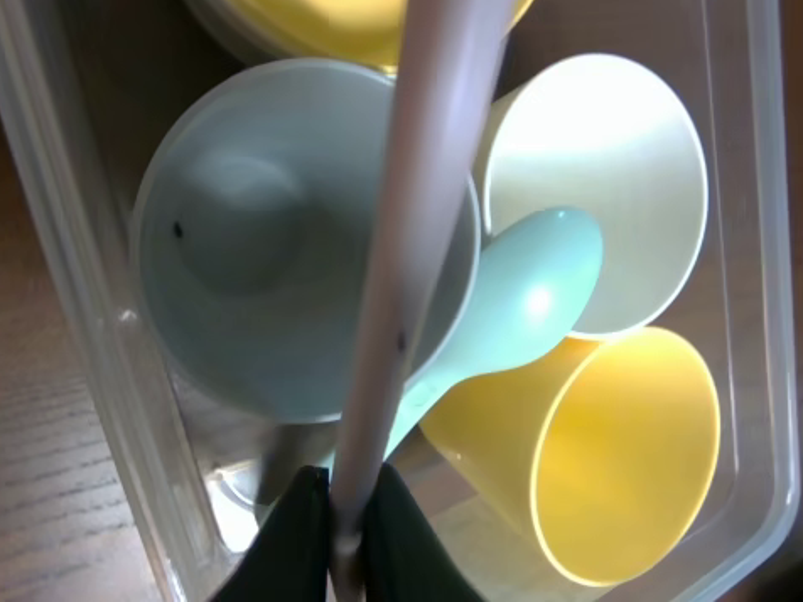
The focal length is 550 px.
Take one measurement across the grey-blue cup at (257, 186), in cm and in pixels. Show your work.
Real size ≈ 6.8 cm
Edge pixels: (225, 401), (277, 63)
Size in pixels = √((277 − 225)² + (401 − 63)²) = 342 px
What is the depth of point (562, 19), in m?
0.24
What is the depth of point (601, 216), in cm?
17.7
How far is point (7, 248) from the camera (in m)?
0.17
